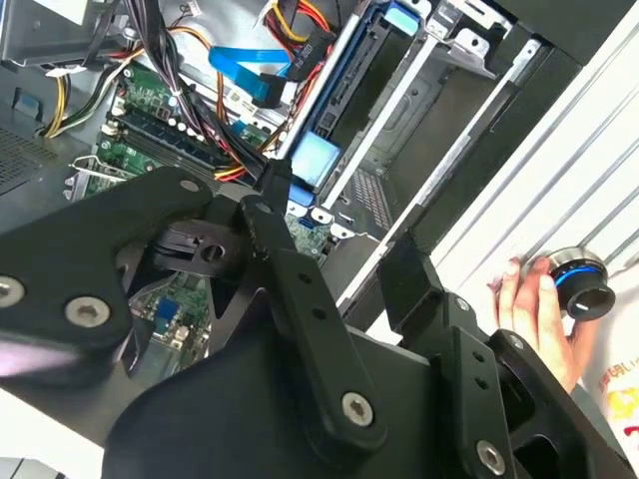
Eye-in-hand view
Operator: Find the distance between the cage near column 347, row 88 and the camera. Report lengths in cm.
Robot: 21.0 cm
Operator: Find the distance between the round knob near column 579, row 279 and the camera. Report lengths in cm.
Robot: 39.6 cm
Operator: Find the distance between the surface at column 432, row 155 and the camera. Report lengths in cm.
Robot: 28.1 cm
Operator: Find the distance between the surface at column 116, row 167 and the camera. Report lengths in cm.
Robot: 37.2 cm
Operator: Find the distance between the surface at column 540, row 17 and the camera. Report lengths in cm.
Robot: 17.4 cm
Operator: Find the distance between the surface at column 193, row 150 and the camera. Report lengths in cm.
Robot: 34.7 cm
